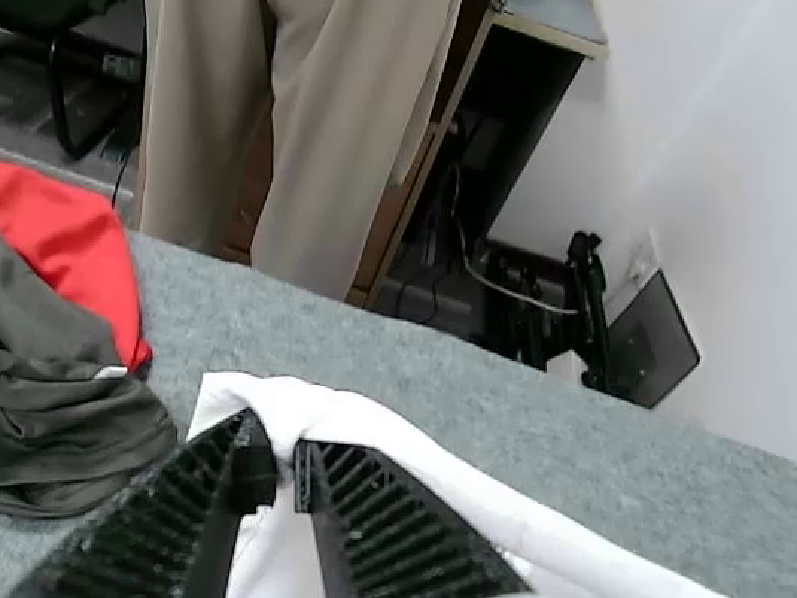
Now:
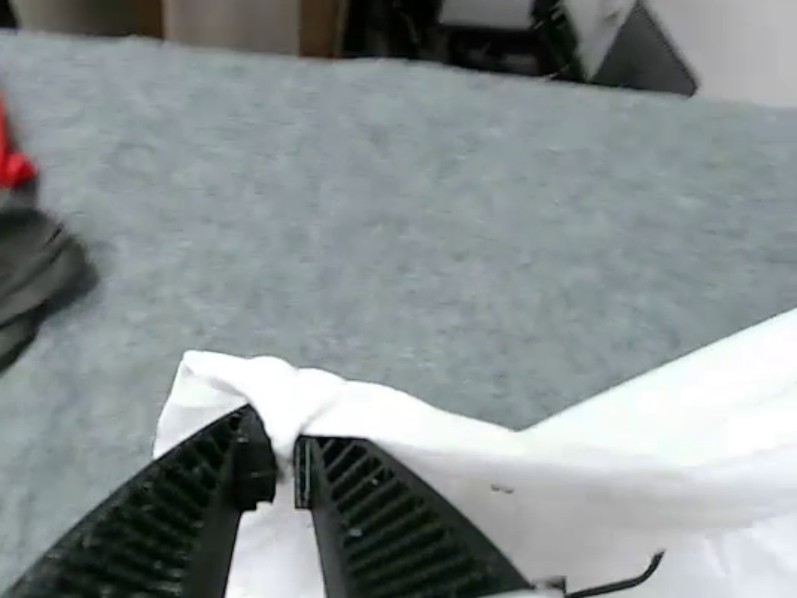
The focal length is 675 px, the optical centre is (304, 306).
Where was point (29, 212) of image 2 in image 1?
[151, 400]
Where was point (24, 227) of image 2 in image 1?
[145, 409]
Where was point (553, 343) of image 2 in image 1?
hidden
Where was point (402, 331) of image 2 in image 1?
hidden
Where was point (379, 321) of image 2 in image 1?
hidden
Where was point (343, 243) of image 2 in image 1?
hidden
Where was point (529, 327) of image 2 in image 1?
hidden
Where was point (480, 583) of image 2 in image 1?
on the gripper
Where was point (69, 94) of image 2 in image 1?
[187, 296]
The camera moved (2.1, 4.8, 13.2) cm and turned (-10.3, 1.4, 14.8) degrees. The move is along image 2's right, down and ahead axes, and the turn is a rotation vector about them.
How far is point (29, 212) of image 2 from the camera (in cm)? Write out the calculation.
Match in image 1: (151, 400)
Lens distortion: small
Without the rotation = (151, 400) rotated by (10.3, -1.4, -14.8) degrees = (149, 317)
Parallax in x = 149 - 29 = 120 px
Pixels from centre = 149 - 304 = -155 px
Depth = (focal length * move right - pixels from centre * move ahead) / parallax = (675 * 2.1 - (-155) * 13.2) / 120 = (1417.5 - (-2046)) / 120 = 3463.5 / 120 = 28.9 cm
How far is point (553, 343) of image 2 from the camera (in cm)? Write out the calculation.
Match in image 1: hidden, so can't triangulate
Estimated depth ~ 32.7 cm
